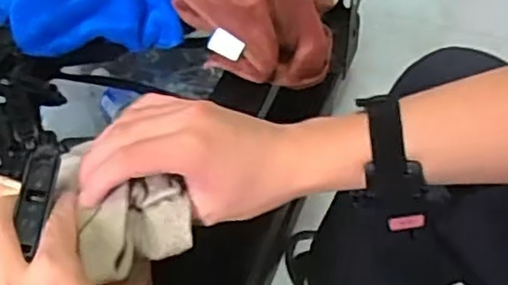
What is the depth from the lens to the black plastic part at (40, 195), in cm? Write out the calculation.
Edge pixels: (52, 143), (27, 261)
Real size across the line of sight ≈ 7.5 cm
Size in the image = sqrt((52 - 27)^2 + (261 - 143)^2) = 121 px
Focal length ≈ 670 px
Distance = focal length * real size / size in the image = 670 * 7.5 / 121 = 41.5 cm
